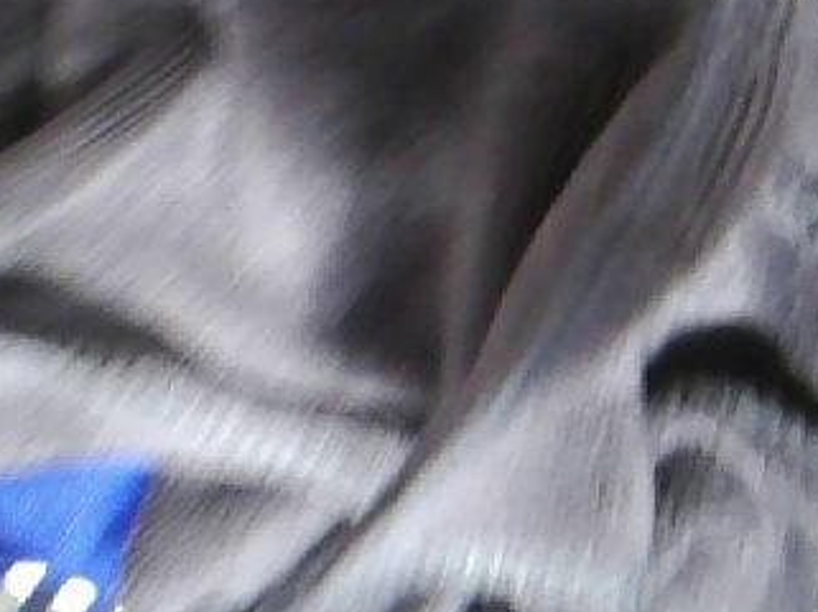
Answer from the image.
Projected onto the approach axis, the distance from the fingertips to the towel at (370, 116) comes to 6.1 cm.
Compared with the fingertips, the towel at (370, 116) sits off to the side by 0.5 cm right.
